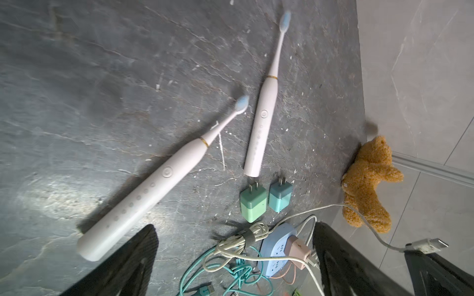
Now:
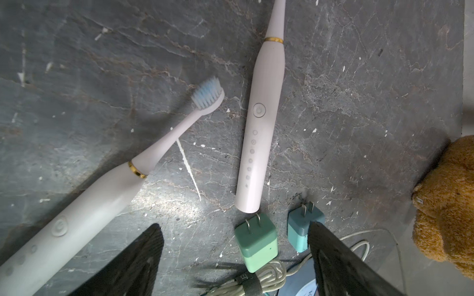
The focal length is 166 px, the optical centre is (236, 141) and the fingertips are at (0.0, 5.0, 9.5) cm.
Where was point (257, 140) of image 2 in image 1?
[262, 131]
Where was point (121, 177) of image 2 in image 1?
[198, 145]
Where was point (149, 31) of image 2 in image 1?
[216, 67]
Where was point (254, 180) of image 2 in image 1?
[258, 156]
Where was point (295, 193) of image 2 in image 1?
[275, 171]
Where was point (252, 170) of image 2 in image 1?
[257, 149]
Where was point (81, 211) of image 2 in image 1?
[177, 163]
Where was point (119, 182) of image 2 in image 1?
[197, 148]
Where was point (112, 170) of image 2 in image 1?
[190, 142]
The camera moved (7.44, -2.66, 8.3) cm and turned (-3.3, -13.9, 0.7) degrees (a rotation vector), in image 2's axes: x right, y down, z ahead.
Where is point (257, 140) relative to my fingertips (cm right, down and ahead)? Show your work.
Match in image 1: (262, 131)
Lens distortion: small
Without the rotation = (262, 131) rotated by (3.3, 13.9, -0.7) degrees = (306, 120)
Disparity in x = 306 - 257 = 49 px
Pixels from centre = 306 - 236 = 70 px
Depth = (focal length × move right - pixels from centre × move ahead) / disparity = (166 × 7.44 - 70 × 8.3) / 49 = (1235.04 - 581) / 49 = 654.04 / 49 = 13.3 cm
Right of the camera = (x - centre x) × depth / focal length = (257 - 236) × 13.3 / 166 = 1.7 cm
Down from the camera = (y - centre y) × depth / focal length = (140 - 141) × 13.3 / 166 = -0.1 cm
Offset = (right, down, depth) - fingertips = (1.7, -0.1, 13.3) - (0.0, 5.0, 9.5) = (1.7, -5.1, 3.8) cm
Would the fingertips close on that exact spot? no
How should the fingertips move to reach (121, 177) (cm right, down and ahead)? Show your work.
Match in image 1: (198, 145)
Lens distortion: small
Without the rotation = (198, 145) rotated by (3.3, 13.9, -0.7) degrees = (239, 136)
Disparity in x = 239 - 121 = 118 px
Pixels from centre = 239 - 236 = 3 px
Depth = (focal length × move right - pixels from centre × move ahead) / disparity = (166 × 7.44 - 3 × 8.3) / 118 = (1235.04 - 24.9) / 118 = 1210.14 / 118 = 10.3 cm
Right of the camera = (x - centre x) × depth / focal length = (121 - 236) × 10.3 / 166 = -7.1 cm
Down from the camera = (y - centre y) × depth / focal length = (177 - 141) × 10.3 / 166 = 2.2 cm
Offset = (right, down, depth) - fingertips = (-7.1, 2.2, 10.3) - (0.0, 5.0, 9.5) = (-7.1, -2.8, 0.8) cm
Would the fingertips close on that exact spot? no
